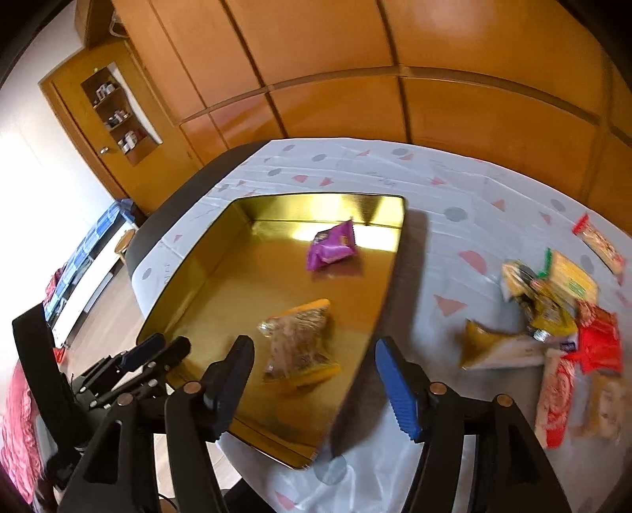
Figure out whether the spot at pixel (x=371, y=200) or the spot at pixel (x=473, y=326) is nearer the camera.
the spot at pixel (x=473, y=326)
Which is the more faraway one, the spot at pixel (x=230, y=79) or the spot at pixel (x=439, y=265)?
the spot at pixel (x=230, y=79)
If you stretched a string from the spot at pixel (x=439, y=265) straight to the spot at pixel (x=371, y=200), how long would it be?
107 mm
